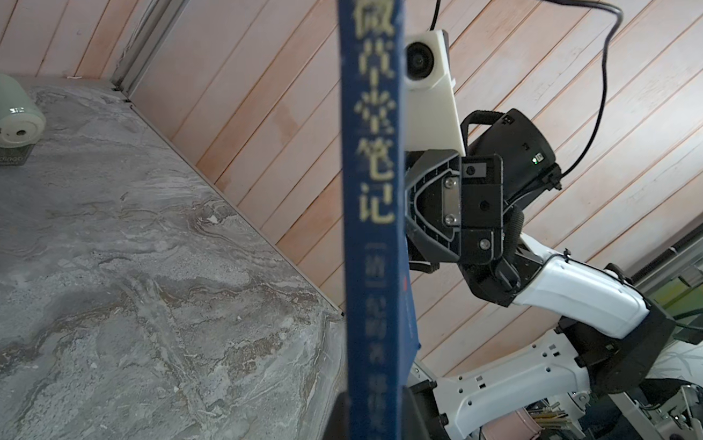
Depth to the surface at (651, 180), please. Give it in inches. 25.7 inches.
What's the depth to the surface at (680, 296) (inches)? 26.1 inches.
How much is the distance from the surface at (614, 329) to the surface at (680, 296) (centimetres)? 41.6 centimetres.
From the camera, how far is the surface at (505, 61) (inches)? 25.1 inches.
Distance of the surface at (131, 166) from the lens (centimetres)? 60.2 centimetres.
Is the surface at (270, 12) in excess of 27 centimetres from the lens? Yes.
